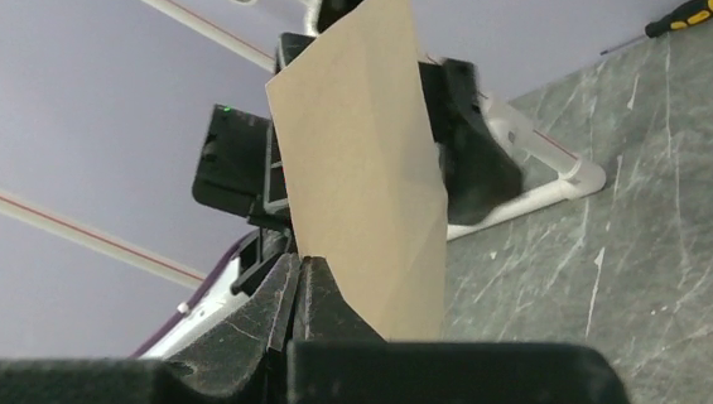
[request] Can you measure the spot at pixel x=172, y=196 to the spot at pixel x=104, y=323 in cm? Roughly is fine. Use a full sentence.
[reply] The estimated distance from the spot at pixel x=104, y=323 to the spot at pixel x=172, y=196 is 24 centimeters.
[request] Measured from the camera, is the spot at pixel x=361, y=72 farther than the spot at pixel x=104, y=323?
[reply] No
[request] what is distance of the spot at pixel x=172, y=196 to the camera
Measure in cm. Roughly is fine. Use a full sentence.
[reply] The distance between the lens and the spot at pixel x=172, y=196 is 92 centimeters.
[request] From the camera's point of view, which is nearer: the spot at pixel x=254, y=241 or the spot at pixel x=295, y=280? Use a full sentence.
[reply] Of the two, the spot at pixel x=254, y=241 and the spot at pixel x=295, y=280, the one nearest the camera is the spot at pixel x=295, y=280.
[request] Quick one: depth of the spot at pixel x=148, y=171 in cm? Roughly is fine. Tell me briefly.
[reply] The spot at pixel x=148, y=171 sits 91 centimeters from the camera.
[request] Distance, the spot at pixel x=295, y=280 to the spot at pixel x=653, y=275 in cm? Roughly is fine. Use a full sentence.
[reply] The direct distance between the spot at pixel x=295, y=280 and the spot at pixel x=653, y=275 works out to 51 centimeters.
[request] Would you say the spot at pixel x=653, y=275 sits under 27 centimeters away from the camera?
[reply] No
